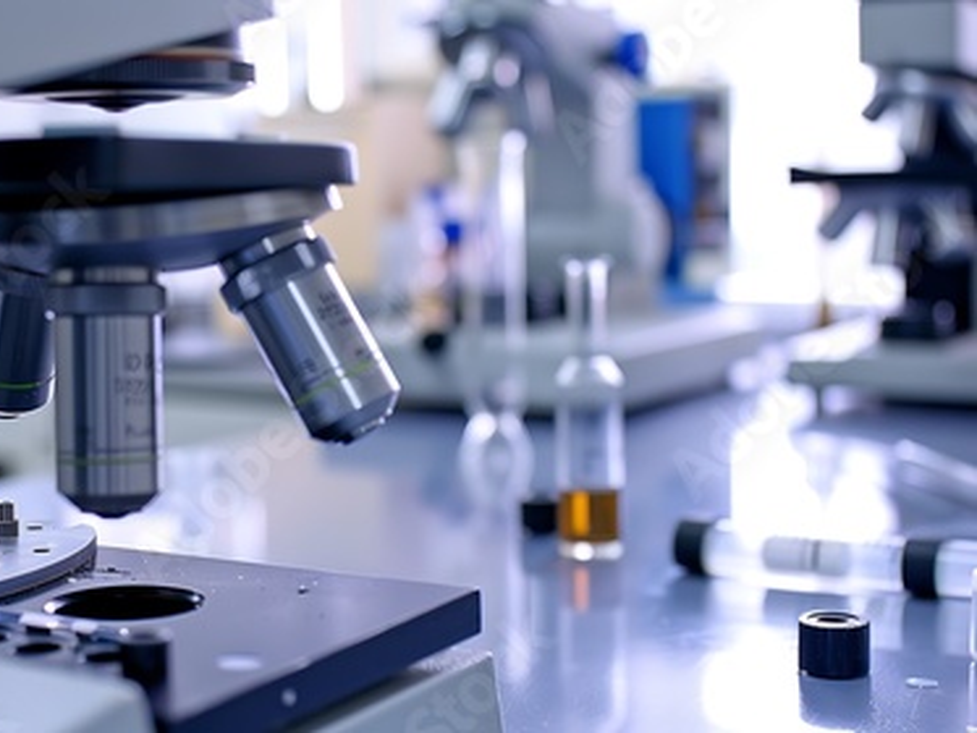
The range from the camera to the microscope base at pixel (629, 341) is 153.4 centimetres.
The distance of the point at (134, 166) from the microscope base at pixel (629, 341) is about 75.8 centimetres.
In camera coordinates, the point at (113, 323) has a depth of 83.1 centimetres.
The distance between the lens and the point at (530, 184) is 166.0 centimetres.
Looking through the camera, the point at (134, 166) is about 81.8 centimetres away.
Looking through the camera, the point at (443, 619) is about 86.7 centimetres away.
